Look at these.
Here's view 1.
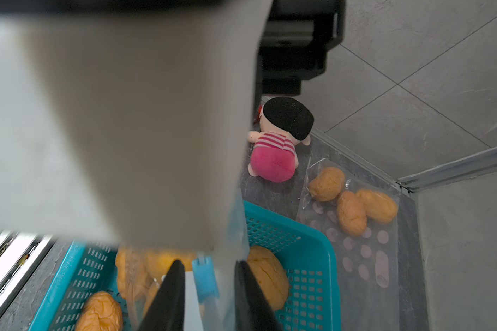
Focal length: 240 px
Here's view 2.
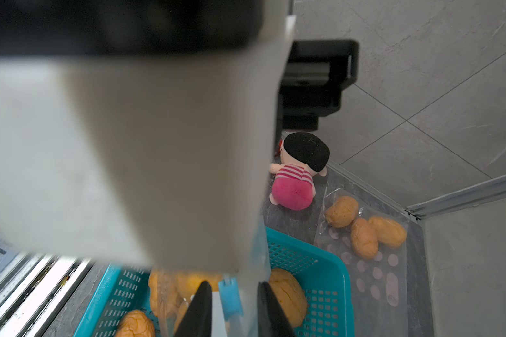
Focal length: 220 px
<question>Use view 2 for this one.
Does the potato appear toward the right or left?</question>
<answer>Right</answer>
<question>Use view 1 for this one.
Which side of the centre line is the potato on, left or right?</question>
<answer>Right</answer>
